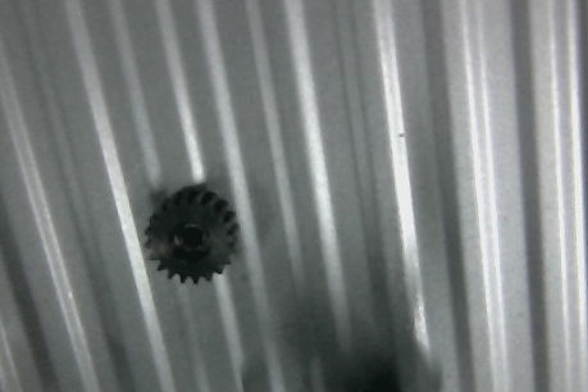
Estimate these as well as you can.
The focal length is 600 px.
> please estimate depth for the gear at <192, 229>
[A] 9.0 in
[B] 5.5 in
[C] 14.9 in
[B] 5.5 in
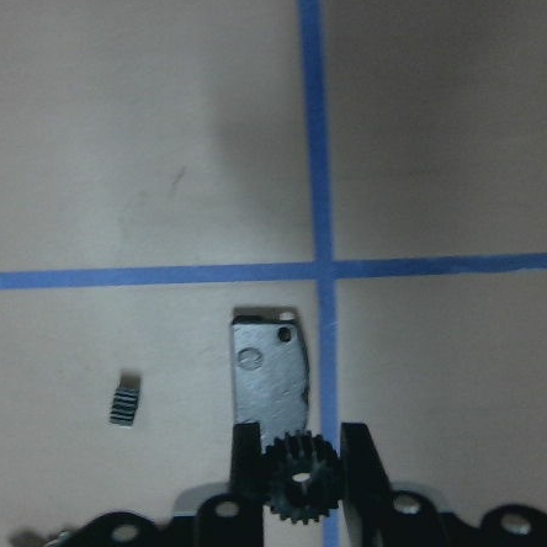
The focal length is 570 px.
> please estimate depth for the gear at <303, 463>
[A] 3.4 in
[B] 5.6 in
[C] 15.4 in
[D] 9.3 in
[B] 5.6 in
